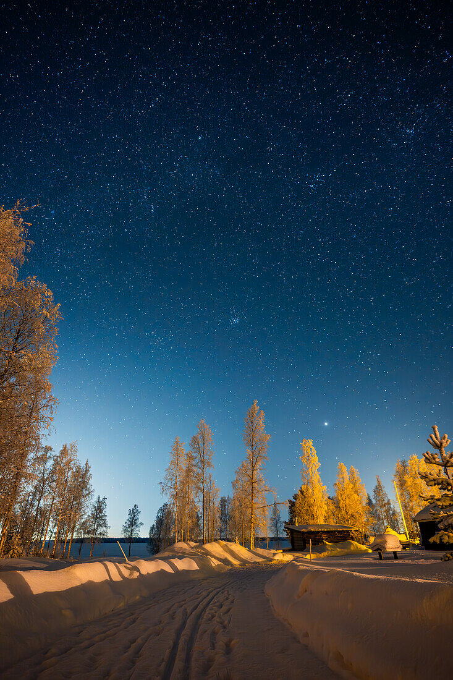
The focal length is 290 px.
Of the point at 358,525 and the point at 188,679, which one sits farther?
the point at 358,525

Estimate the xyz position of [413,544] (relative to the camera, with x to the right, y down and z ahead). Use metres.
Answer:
(18.45, 20.19, 28.28)

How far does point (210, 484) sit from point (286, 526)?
10440 mm

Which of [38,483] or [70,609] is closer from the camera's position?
[70,609]

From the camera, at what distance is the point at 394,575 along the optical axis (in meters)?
4.45

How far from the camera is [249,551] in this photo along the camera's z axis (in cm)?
2695

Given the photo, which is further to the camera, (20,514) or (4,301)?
(20,514)

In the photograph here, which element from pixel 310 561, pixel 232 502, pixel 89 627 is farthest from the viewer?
pixel 232 502

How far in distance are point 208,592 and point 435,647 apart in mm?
10250

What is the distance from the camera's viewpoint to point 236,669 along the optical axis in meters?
4.10

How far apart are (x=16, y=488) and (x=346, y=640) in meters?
11.8

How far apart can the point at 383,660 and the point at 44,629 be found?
19.1 ft

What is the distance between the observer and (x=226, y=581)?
44.0 feet

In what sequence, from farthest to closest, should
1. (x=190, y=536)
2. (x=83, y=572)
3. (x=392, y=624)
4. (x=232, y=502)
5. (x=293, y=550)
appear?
1. (x=232, y=502)
2. (x=190, y=536)
3. (x=293, y=550)
4. (x=83, y=572)
5. (x=392, y=624)

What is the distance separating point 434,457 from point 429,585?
5.89m

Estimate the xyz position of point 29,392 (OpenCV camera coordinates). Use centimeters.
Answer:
(-740, 198, 1077)

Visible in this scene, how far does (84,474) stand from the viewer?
1369 inches

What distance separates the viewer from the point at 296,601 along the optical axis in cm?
600

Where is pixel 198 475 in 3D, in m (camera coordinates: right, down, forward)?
(-3.00, 14.62, 30.92)

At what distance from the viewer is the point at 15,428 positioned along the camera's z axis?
10133mm

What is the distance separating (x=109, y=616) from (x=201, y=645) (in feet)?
11.2

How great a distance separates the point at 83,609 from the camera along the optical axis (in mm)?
6543

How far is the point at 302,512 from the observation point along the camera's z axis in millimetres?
36906
